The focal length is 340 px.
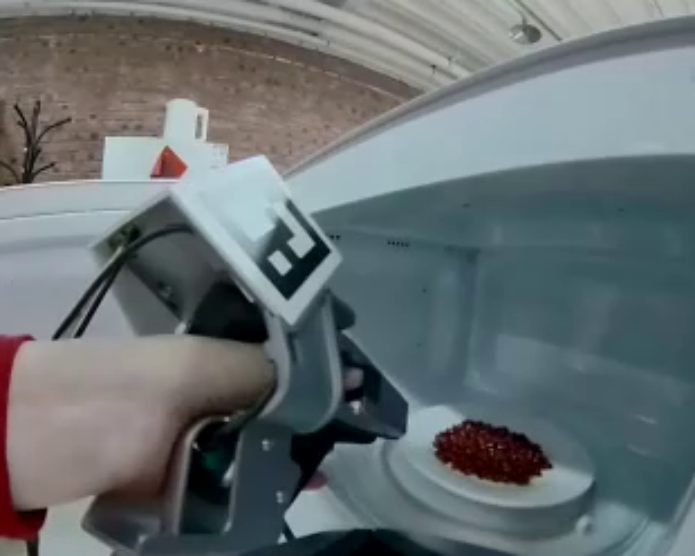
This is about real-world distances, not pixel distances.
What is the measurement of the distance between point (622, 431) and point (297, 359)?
32.0 cm

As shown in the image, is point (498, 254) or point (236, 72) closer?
point (498, 254)

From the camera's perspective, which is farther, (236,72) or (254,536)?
(236,72)

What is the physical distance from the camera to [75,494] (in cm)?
8.9

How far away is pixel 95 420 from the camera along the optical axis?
0.096 m

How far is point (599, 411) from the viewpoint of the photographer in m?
0.262

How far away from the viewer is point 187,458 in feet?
0.347

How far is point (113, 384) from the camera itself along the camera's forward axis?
0.105 meters

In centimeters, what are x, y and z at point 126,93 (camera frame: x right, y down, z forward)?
(-110.8, -98.1, 154.1)

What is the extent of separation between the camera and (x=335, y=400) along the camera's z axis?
0.435 ft

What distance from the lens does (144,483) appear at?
101mm

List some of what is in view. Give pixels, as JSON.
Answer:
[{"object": "white plate", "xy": [521, 478]}]

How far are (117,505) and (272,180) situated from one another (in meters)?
0.152

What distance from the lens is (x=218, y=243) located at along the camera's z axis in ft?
0.391

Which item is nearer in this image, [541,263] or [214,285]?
[214,285]

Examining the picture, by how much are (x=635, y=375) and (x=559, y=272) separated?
124 mm

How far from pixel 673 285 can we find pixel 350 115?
79.38 inches

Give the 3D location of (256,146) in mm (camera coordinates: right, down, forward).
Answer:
(-480, -705, 1802)
